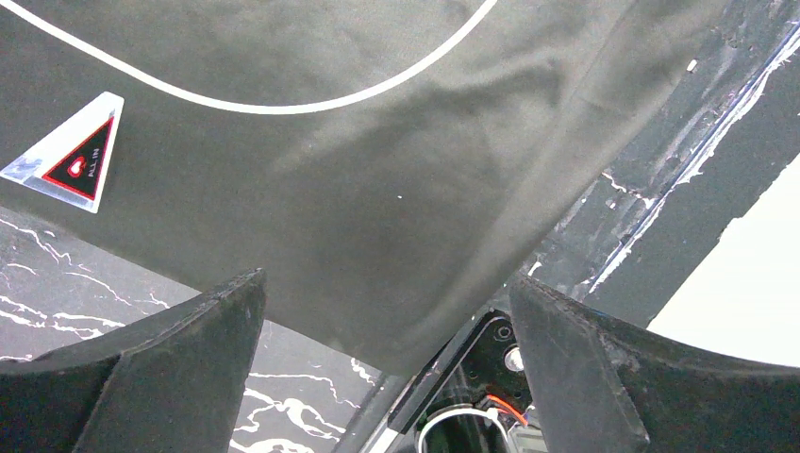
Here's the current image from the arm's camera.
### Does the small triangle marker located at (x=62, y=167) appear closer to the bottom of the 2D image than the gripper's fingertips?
no

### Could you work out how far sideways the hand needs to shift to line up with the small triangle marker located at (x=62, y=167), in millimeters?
157 millimeters left

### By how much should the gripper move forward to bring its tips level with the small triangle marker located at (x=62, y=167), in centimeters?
~6.6 centimeters

